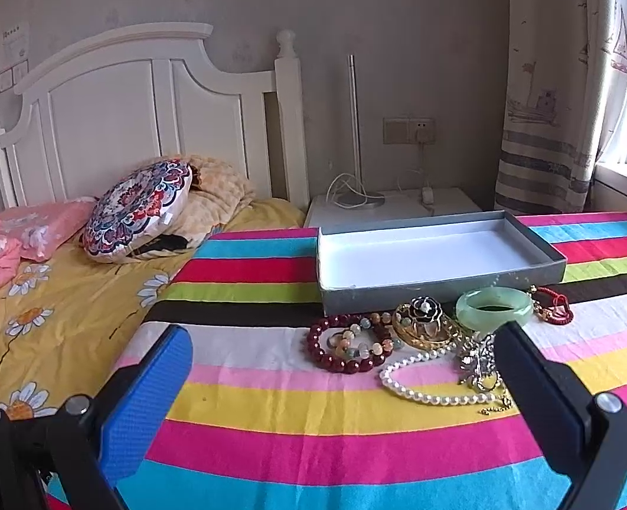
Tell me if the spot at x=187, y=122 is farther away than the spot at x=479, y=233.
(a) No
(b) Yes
b
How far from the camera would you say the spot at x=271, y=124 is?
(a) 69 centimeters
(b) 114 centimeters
b
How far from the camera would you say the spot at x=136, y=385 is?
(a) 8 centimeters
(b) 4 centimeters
a
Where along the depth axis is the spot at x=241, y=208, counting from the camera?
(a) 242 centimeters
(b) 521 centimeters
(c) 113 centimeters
c
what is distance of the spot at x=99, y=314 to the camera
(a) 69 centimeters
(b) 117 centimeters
a
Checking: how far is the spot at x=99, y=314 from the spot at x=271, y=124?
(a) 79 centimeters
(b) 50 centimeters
a
